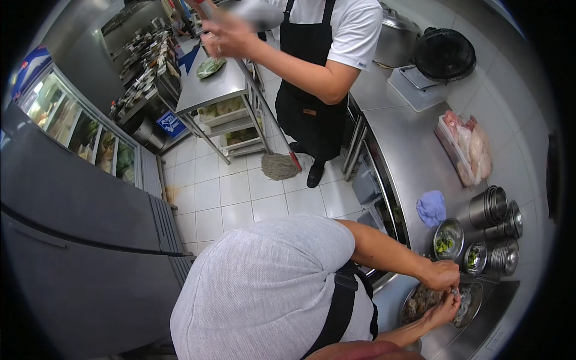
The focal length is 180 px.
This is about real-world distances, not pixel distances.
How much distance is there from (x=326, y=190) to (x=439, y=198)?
1.07 meters

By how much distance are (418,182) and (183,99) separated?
1411 mm

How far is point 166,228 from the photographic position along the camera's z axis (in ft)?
4.26

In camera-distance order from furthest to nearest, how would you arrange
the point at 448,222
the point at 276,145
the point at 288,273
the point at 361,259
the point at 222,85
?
the point at 276,145 > the point at 222,85 > the point at 448,222 > the point at 361,259 > the point at 288,273

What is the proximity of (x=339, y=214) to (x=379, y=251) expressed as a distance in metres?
1.17

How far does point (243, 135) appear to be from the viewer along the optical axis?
1552mm

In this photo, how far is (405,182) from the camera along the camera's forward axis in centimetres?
60.9

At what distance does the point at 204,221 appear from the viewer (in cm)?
166.4

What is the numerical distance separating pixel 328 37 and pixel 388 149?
0.51 m

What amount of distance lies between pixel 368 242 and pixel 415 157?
0.57m

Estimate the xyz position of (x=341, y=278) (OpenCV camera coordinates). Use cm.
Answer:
(7.4, 12.0, 18.6)

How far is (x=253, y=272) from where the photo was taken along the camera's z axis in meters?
0.13

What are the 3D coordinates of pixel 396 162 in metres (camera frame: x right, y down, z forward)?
(0.485, -0.063, 0.647)

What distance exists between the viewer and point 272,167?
1660 mm

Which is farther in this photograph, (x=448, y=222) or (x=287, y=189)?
(x=287, y=189)

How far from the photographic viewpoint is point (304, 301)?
0.441 ft

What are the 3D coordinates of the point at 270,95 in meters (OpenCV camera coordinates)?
(-0.107, -1.017, 2.132)

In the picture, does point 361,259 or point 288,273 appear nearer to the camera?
point 288,273

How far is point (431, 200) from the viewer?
52.4 centimetres

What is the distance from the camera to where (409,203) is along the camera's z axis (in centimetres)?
57.2

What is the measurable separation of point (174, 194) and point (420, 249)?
215.9cm

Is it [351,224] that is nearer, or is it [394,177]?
[351,224]

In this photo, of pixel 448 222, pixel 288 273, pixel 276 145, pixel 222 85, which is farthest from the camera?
pixel 276 145
